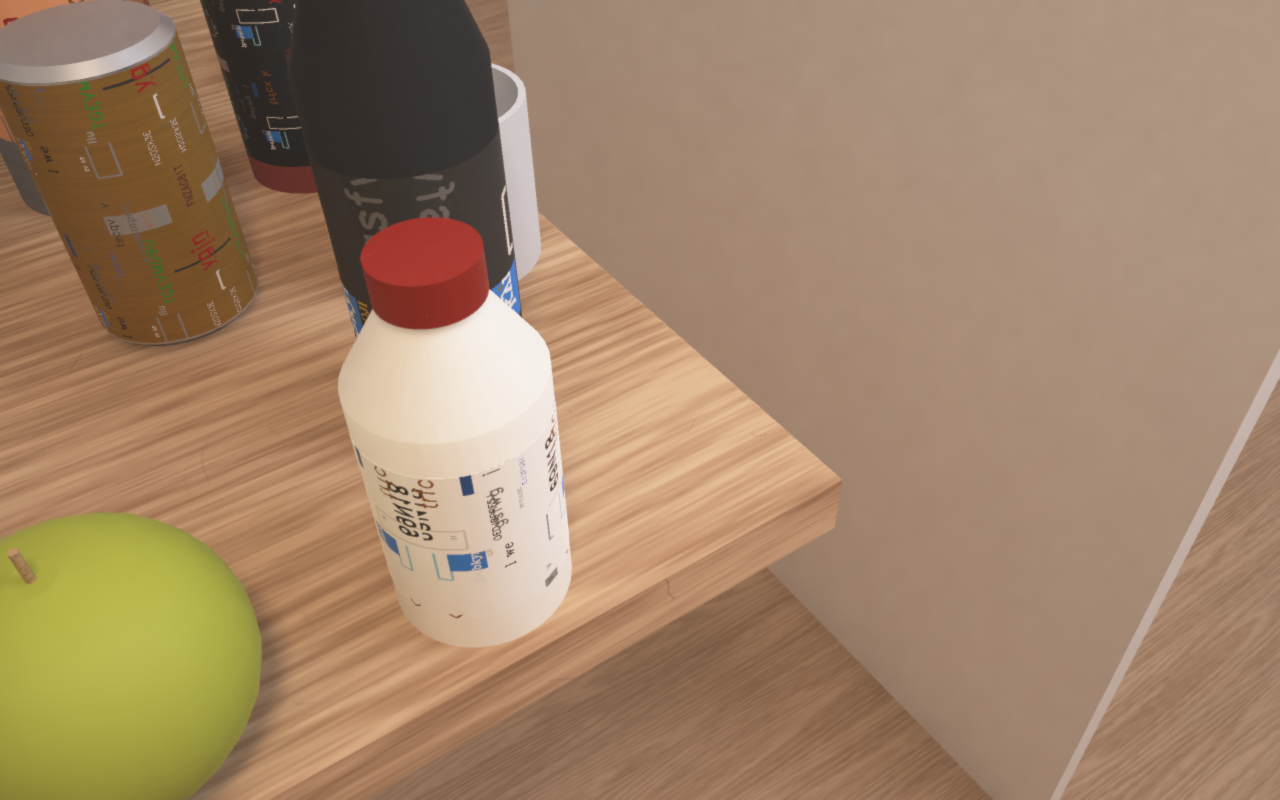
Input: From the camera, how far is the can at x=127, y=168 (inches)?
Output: approximately 14.9 in
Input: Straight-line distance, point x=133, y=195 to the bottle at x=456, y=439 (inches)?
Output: approximately 8.1 in
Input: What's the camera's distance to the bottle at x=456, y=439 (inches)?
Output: approximately 10.3 in
